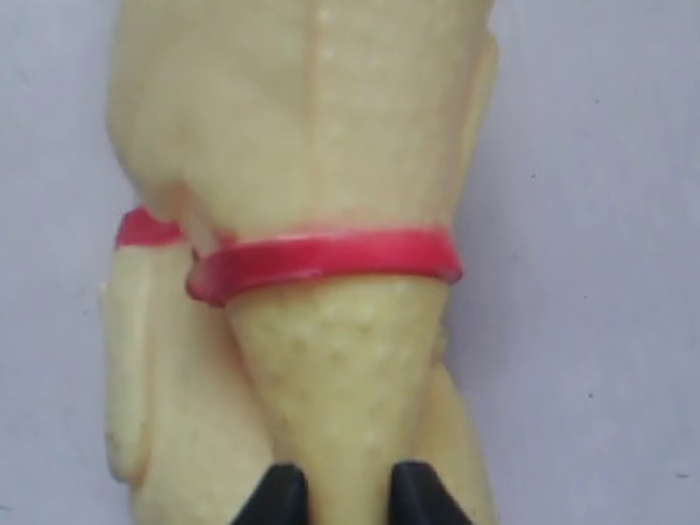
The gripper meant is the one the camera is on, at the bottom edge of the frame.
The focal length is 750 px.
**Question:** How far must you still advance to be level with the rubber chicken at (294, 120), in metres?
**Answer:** 0.013 metres

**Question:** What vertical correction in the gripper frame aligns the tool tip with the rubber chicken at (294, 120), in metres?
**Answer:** up 0.060 metres

